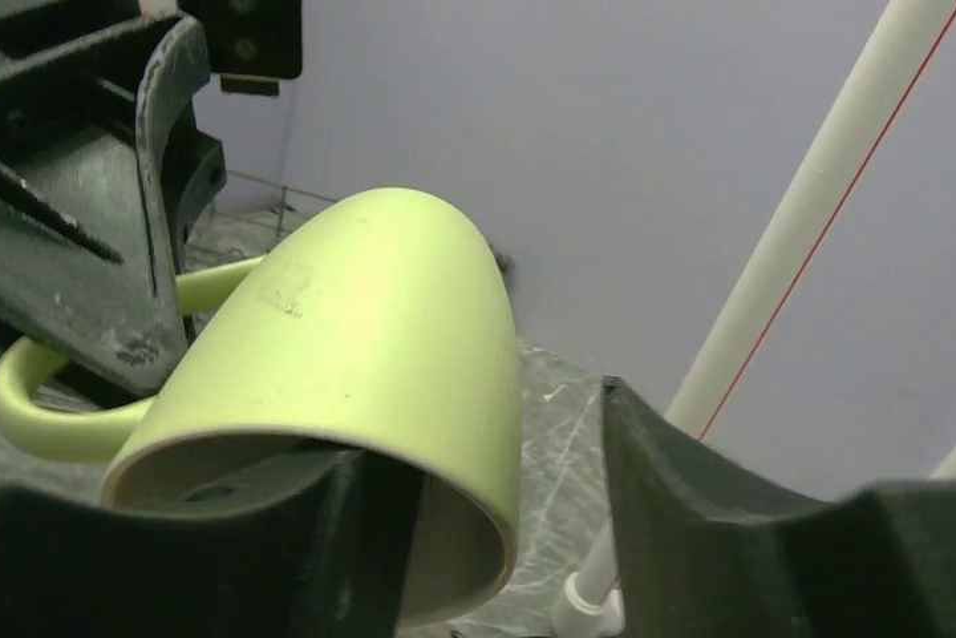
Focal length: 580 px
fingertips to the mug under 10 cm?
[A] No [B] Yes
B
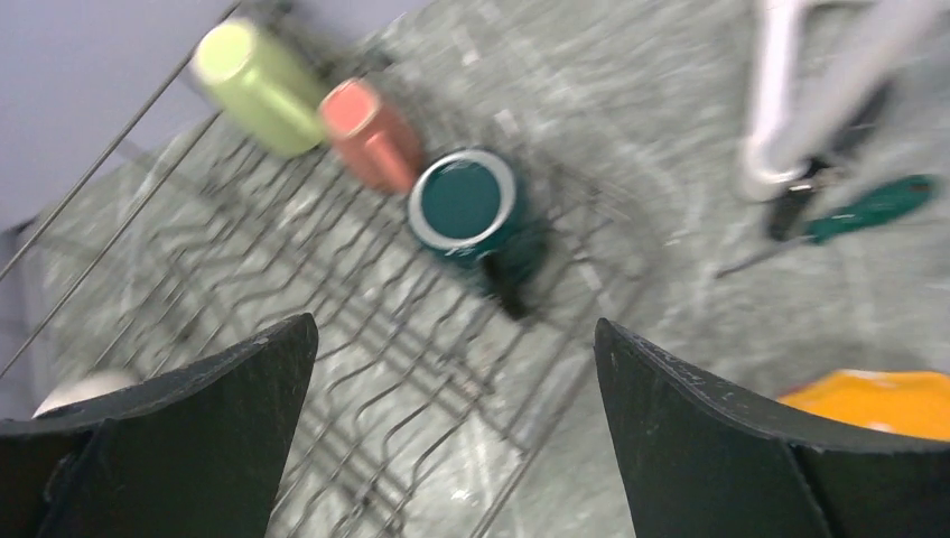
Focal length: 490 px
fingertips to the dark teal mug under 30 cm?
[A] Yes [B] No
A
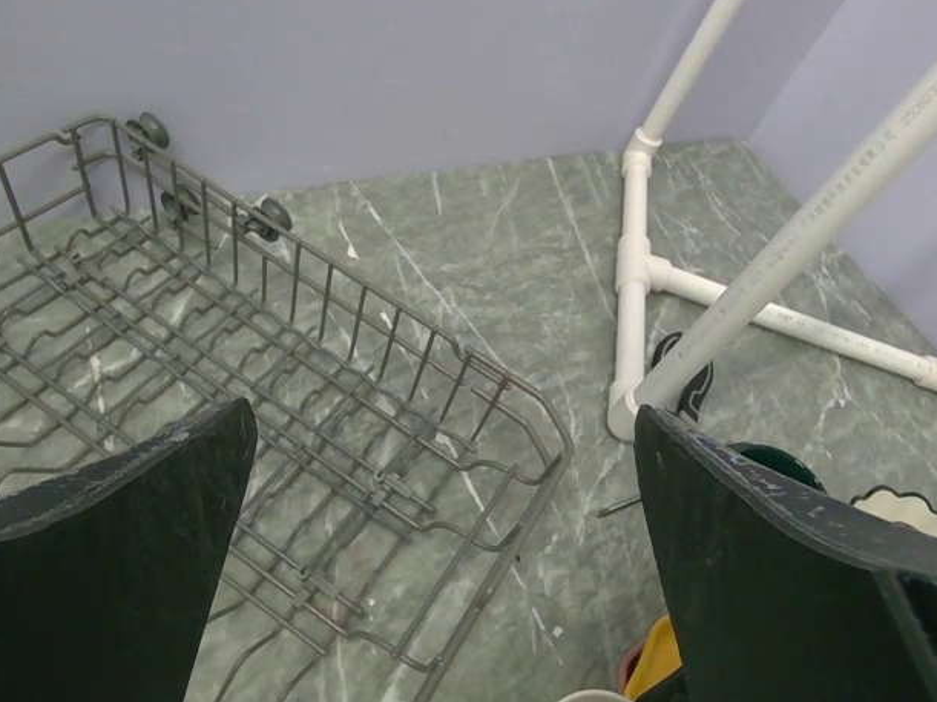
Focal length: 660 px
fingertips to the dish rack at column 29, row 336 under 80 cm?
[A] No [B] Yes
B
